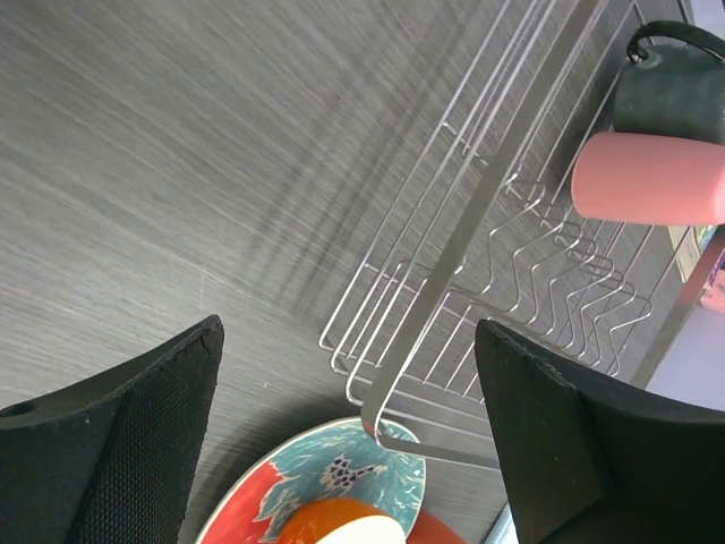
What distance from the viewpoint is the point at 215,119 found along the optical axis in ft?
0.801

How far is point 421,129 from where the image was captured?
32.0 cm

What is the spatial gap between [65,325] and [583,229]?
1.528ft

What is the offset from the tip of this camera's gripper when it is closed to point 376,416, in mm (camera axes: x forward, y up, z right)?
(71, -52, 10)

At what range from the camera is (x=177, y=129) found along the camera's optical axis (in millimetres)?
236

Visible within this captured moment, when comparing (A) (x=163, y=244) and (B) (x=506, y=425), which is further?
(A) (x=163, y=244)

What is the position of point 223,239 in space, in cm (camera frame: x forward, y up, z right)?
(26.7, 2.1, -8.4)

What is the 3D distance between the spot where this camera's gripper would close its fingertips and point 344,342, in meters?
0.197

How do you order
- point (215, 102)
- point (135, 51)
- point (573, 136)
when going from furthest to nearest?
point (573, 136), point (215, 102), point (135, 51)

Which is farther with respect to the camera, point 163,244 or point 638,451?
point 163,244

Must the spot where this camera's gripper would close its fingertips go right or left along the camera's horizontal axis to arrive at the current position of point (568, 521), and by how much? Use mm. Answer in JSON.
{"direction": "right", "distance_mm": 44}

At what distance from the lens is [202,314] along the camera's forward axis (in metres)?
0.275

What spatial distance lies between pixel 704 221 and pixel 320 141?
28.8 cm

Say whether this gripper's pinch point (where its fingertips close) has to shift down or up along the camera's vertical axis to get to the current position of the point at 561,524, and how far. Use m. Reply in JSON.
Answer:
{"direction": "down", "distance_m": 0.033}

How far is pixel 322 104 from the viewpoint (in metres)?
0.274

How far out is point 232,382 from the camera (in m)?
0.301

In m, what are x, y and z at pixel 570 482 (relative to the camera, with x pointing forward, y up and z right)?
(0.086, -0.040, 0.040)

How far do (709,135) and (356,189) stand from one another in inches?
11.07

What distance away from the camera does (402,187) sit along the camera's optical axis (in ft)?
1.058

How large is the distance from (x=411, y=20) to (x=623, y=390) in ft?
0.908

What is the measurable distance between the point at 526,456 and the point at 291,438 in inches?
9.25

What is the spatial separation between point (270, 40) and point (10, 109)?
13.0 cm

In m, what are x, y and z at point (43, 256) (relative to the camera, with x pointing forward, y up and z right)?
(0.221, 0.009, -0.161)

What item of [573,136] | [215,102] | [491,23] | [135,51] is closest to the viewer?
[135,51]

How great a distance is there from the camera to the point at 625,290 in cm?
56.8

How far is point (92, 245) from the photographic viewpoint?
0.231 metres

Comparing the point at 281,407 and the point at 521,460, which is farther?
the point at 281,407
